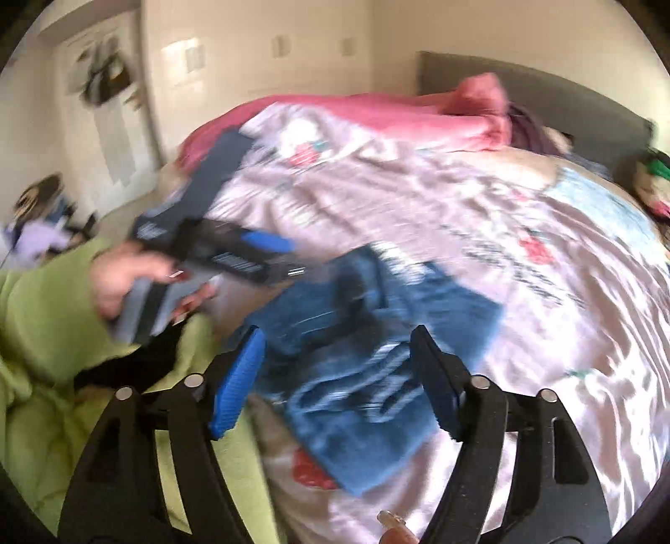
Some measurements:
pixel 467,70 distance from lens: 142.9 cm
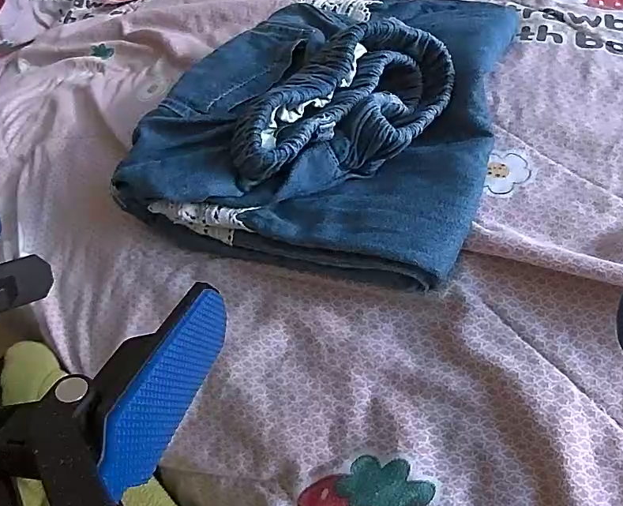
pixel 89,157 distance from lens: 35.0 cm
